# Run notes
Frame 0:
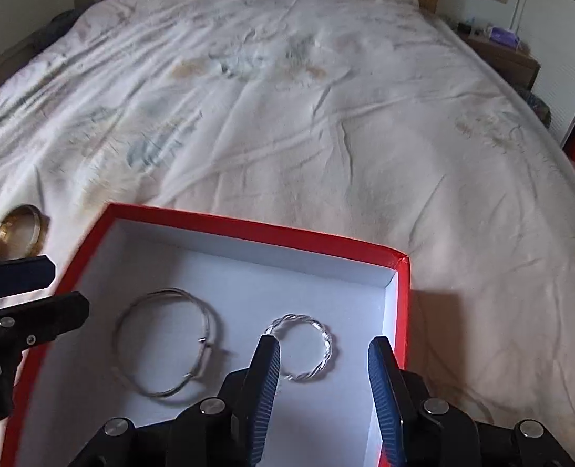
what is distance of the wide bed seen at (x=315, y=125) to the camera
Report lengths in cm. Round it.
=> Approx. 31 cm.
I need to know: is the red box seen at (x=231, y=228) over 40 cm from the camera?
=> No.
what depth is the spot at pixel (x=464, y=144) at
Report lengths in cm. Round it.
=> Approx. 28 cm.
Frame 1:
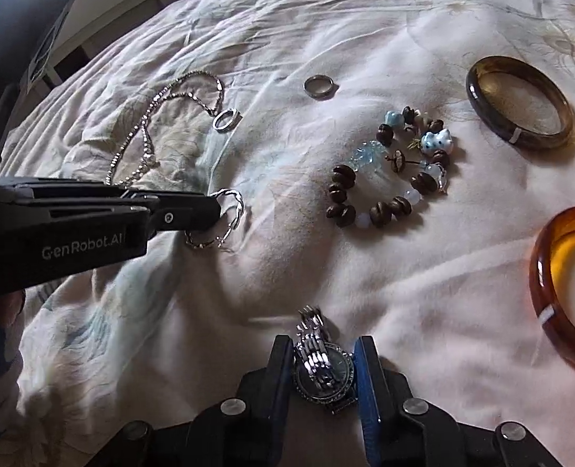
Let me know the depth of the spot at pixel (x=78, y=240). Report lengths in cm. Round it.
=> Approx. 8 cm.
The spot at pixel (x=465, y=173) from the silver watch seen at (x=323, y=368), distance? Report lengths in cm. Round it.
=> Approx. 11 cm.
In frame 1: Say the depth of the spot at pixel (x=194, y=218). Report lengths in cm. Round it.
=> Approx. 16 cm.
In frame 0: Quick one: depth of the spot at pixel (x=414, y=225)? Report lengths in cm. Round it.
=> Approx. 22 cm.
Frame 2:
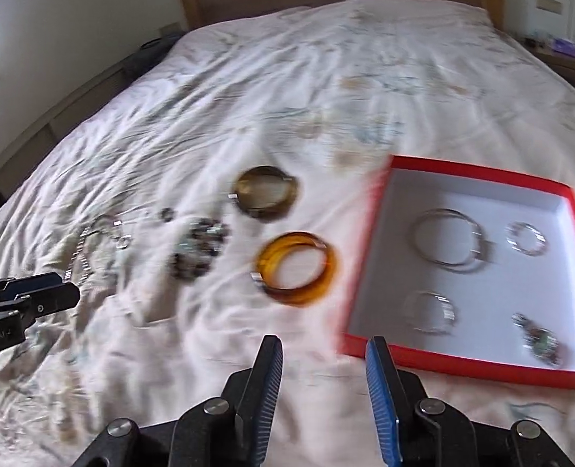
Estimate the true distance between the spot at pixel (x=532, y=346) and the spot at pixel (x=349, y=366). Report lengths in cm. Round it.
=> Approx. 15 cm.
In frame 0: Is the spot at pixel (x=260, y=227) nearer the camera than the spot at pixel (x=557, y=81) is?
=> Yes.
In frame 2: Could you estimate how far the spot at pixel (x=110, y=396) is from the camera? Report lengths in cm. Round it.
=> Approx. 23 cm.
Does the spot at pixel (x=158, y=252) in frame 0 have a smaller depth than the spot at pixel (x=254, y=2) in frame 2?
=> Yes.
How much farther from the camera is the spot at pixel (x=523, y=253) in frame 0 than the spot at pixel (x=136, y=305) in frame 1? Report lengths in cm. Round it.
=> 3 cm.
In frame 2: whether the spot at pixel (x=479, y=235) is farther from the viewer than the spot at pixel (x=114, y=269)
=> No.
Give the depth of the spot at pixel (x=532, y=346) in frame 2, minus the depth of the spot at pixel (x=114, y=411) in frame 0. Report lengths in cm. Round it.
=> 3 cm.
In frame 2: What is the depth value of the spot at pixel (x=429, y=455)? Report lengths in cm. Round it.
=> Approx. 6 cm.
